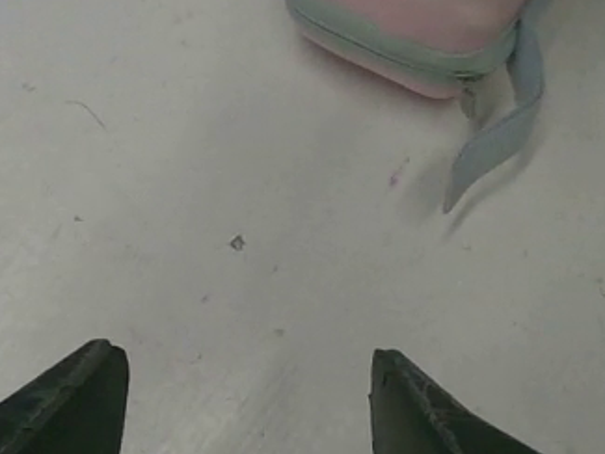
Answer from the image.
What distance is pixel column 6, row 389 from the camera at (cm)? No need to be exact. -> 23 cm
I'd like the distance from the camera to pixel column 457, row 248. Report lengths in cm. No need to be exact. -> 25 cm
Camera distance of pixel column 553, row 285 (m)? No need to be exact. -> 0.24 m
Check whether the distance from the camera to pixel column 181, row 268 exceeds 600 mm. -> No
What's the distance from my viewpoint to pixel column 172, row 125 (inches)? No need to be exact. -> 11 in
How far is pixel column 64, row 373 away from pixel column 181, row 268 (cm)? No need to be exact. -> 13 cm
